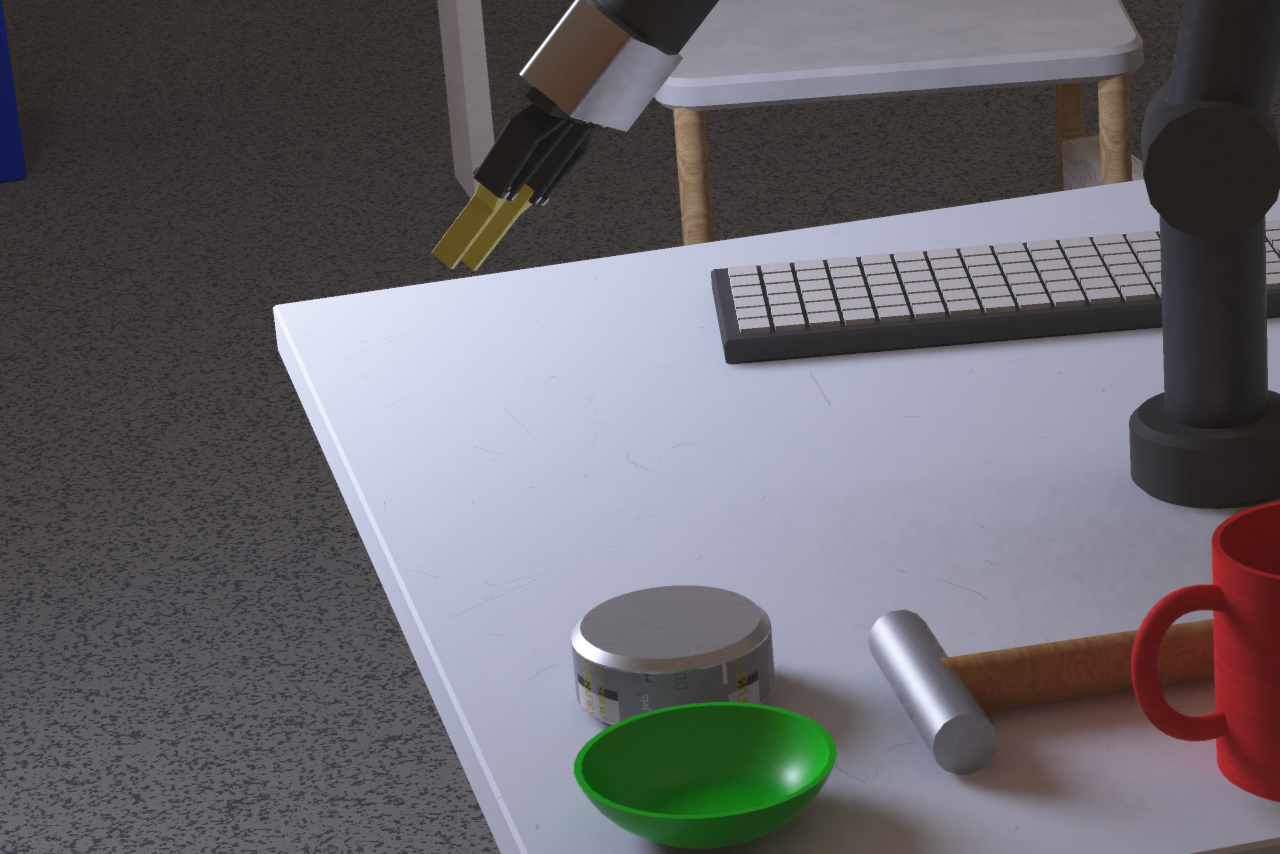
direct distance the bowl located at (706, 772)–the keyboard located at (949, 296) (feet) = 2
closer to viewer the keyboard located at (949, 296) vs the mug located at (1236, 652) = mug
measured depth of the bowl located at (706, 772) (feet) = 5
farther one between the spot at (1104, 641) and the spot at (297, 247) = spot at (297, 247)
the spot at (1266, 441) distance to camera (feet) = 5
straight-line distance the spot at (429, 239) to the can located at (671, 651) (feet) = 9
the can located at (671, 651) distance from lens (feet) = 5
